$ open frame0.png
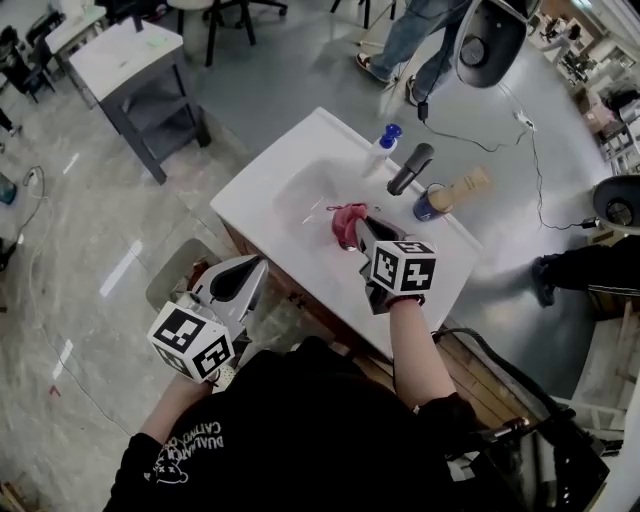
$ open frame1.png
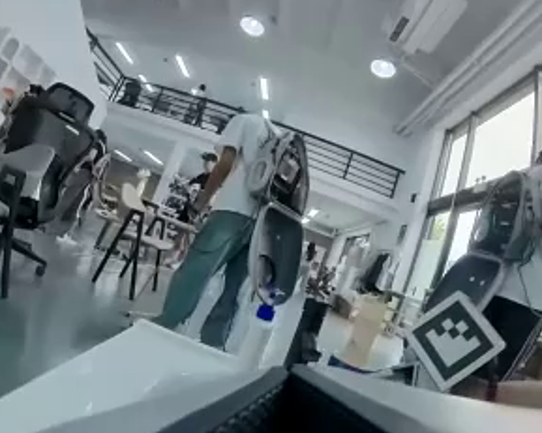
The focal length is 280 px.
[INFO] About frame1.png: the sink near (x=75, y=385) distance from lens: 0.3 m
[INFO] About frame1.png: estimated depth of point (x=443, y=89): 4.5 m
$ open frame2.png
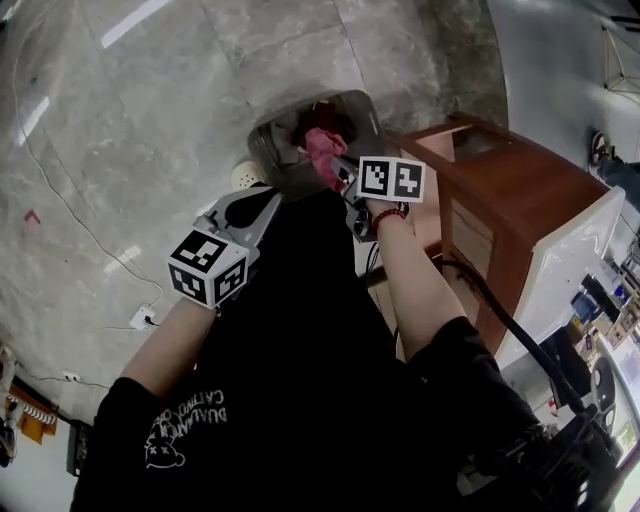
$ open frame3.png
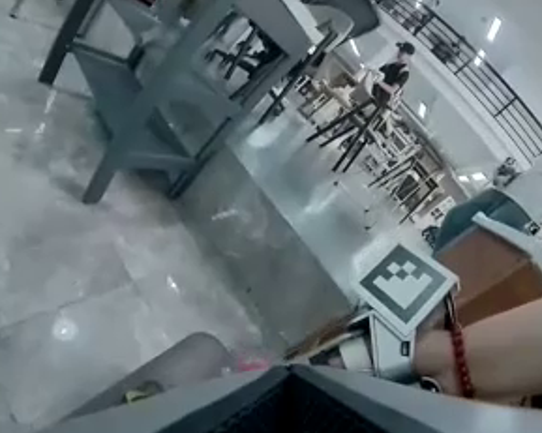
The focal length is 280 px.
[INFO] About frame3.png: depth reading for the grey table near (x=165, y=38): 0.8 m
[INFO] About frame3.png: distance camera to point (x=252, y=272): 1.0 m
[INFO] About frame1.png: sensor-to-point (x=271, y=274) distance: 1.3 m
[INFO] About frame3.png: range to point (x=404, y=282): 0.2 m
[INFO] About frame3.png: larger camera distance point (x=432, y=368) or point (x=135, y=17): point (x=135, y=17)
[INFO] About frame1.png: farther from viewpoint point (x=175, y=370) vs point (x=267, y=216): point (x=267, y=216)
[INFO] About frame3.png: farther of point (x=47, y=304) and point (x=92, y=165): point (x=92, y=165)
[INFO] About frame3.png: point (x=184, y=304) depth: 0.8 m
